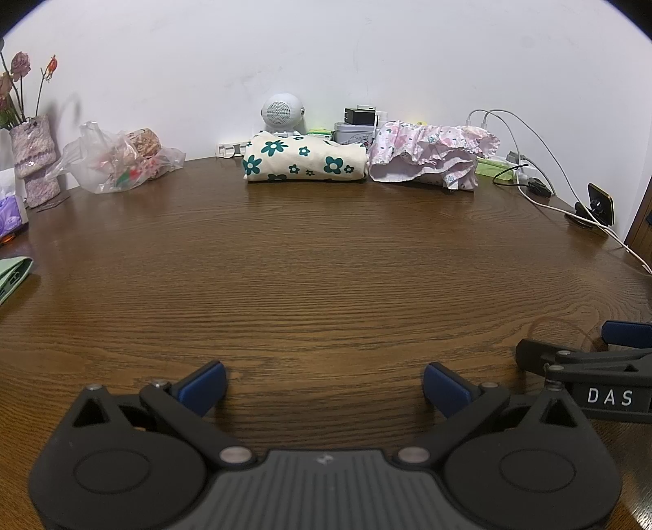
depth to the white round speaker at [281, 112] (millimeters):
519
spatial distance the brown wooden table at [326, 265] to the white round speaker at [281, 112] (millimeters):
439
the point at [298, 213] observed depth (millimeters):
334
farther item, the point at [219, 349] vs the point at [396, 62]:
point at [396, 62]
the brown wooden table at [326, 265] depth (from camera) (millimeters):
248
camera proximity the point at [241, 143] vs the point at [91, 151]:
point at [91, 151]
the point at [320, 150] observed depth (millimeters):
417
